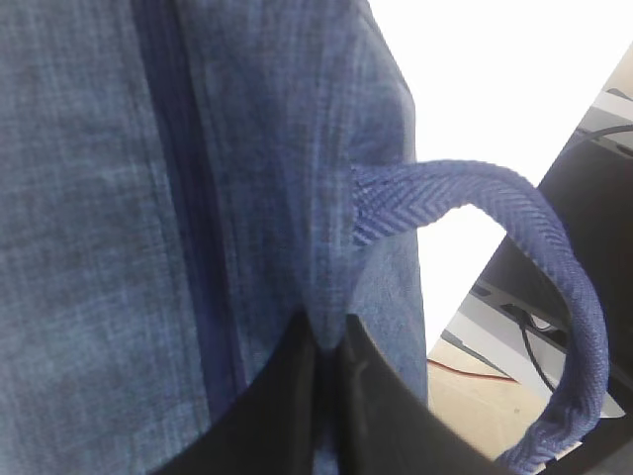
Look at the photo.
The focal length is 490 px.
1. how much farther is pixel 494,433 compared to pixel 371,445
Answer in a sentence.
The distance from the camera to pixel 494,433 minus the distance to pixel 371,445 comes out to 120.4 centimeters.
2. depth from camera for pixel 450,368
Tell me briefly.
The distance between the lens and pixel 450,368 is 120.4 centimeters.
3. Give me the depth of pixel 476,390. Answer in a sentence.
From where the picture was taken, pixel 476,390 is about 123.6 centimeters away.
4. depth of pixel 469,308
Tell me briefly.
The depth at pixel 469,308 is 76.9 centimeters.
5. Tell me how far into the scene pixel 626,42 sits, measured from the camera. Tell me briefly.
The distance between the lens and pixel 626,42 is 29.5 centimeters.
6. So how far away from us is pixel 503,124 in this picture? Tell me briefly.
The range from the camera to pixel 503,124 is 30.0 centimeters.
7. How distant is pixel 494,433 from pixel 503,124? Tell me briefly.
Between pixel 503,124 and pixel 494,433, the distance is 119.7 centimeters.
